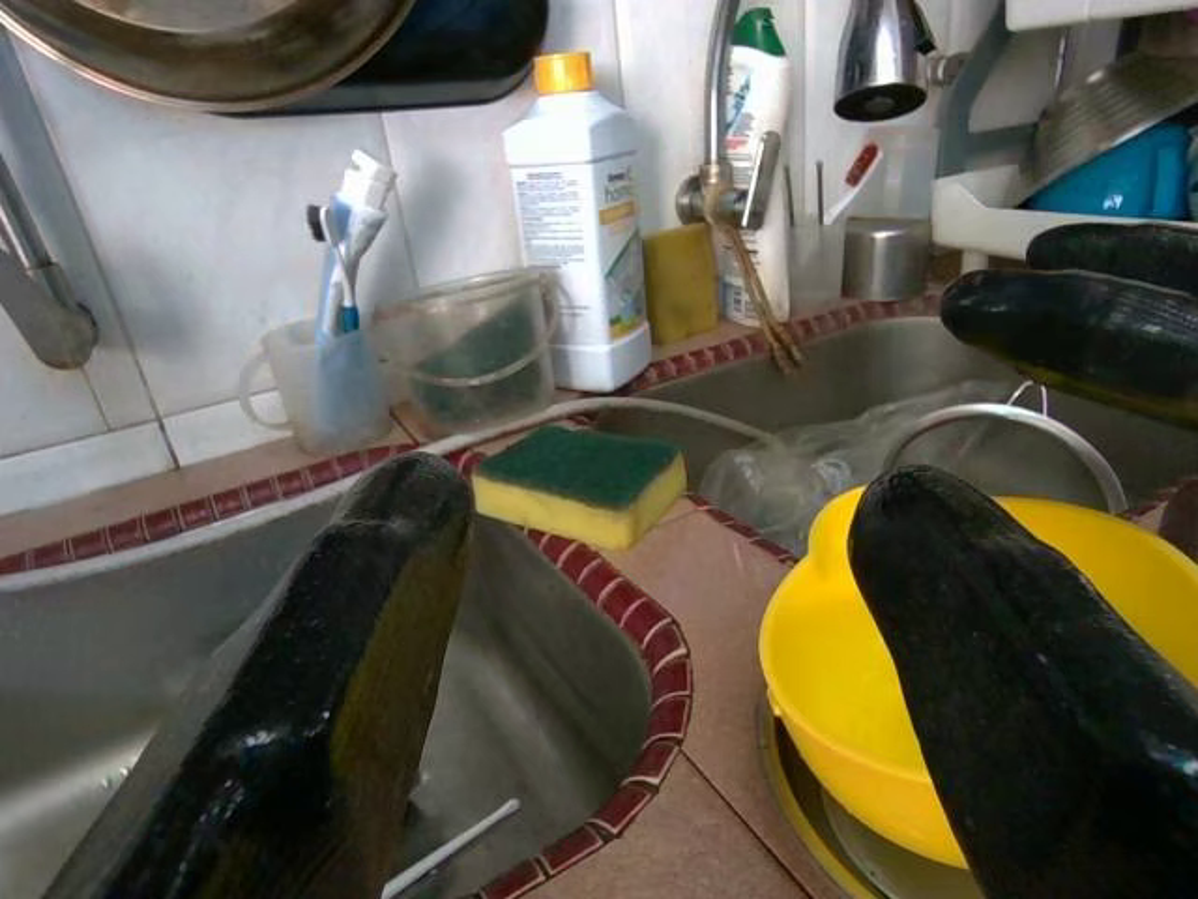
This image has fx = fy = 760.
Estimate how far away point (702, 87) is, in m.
0.61
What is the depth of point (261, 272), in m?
0.49
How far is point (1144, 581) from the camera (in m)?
0.19
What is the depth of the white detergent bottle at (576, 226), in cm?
49.6
